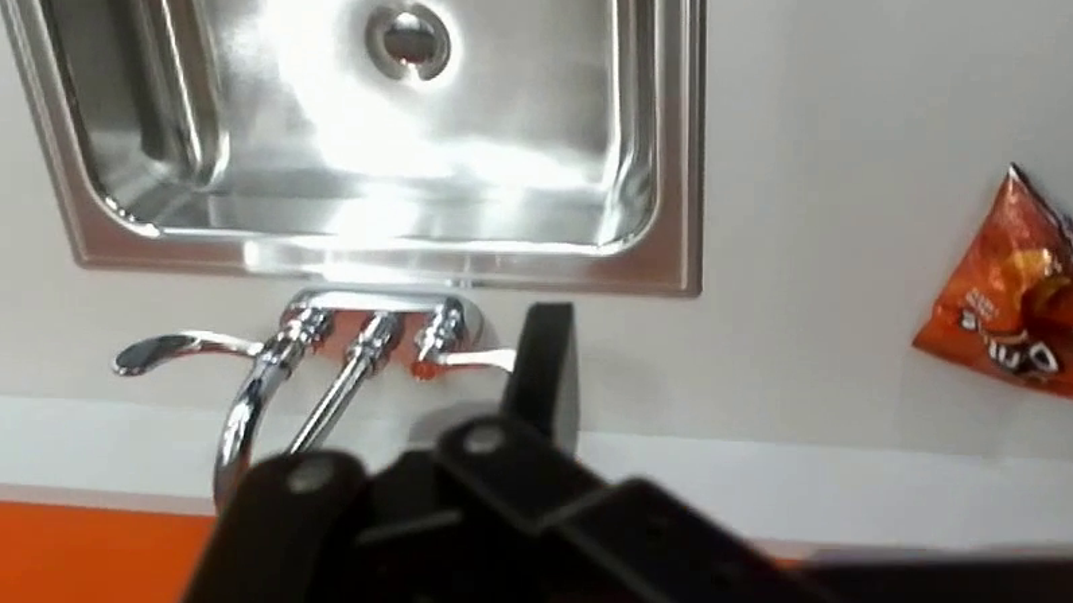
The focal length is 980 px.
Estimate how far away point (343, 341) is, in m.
0.742
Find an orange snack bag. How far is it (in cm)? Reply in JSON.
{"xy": [1017, 296], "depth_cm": 61.9}
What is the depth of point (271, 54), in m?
0.766
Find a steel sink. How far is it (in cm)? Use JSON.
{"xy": [681, 89], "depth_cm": 64.5}
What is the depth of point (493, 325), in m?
0.739
